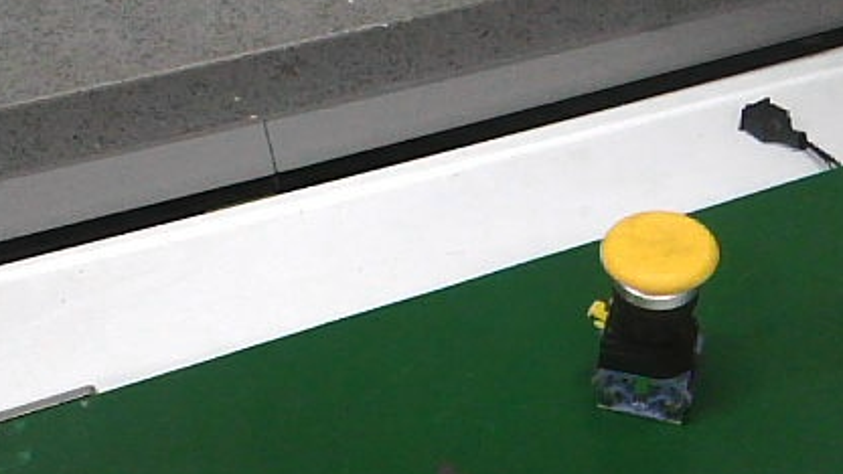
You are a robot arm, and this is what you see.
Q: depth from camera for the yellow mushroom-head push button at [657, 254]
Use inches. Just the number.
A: 12.6
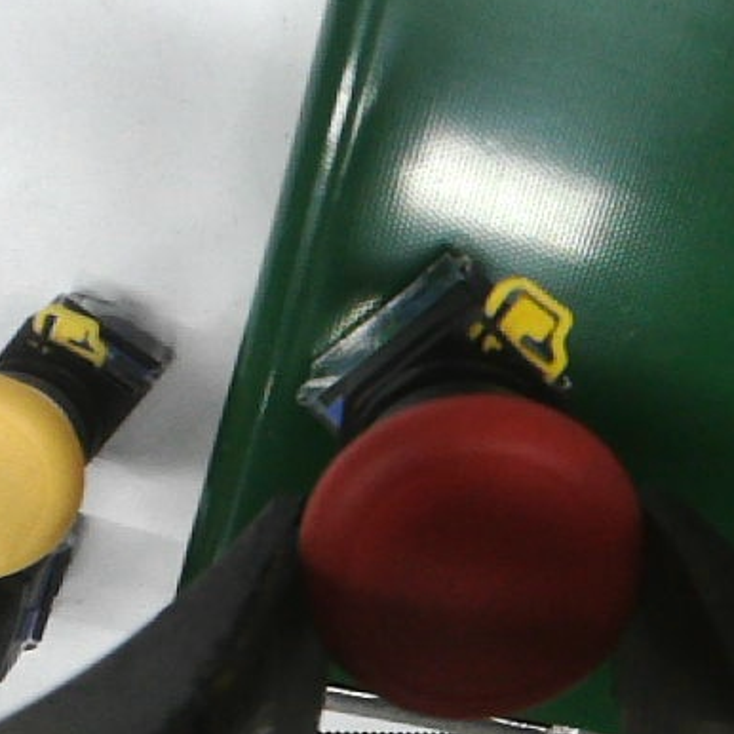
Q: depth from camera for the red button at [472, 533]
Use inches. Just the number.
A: 4.1
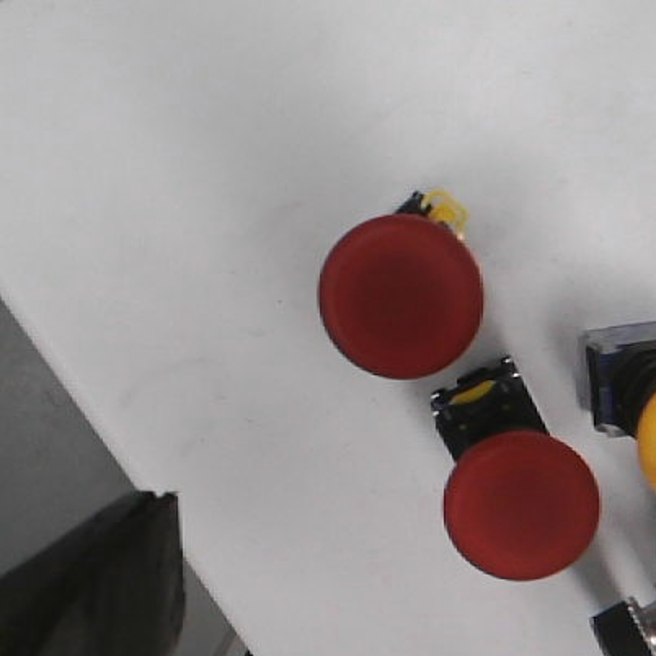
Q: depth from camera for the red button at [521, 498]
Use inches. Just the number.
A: 7.7
